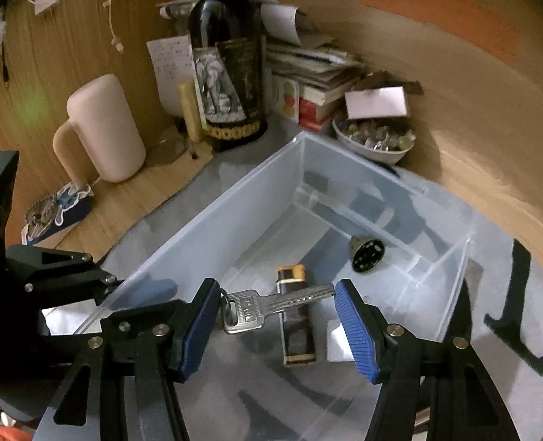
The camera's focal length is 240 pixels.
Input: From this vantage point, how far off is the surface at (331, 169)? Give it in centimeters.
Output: I'd say 19.0 cm.
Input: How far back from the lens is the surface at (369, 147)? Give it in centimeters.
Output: Close to 24.0 cm.
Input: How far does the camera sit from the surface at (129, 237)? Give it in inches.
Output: It's 8.7 in away.
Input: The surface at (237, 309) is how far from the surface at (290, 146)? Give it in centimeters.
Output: About 12.8 cm apart.
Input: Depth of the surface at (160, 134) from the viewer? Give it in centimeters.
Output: Its depth is about 36.2 cm.
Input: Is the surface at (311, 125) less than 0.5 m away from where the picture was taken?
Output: Yes
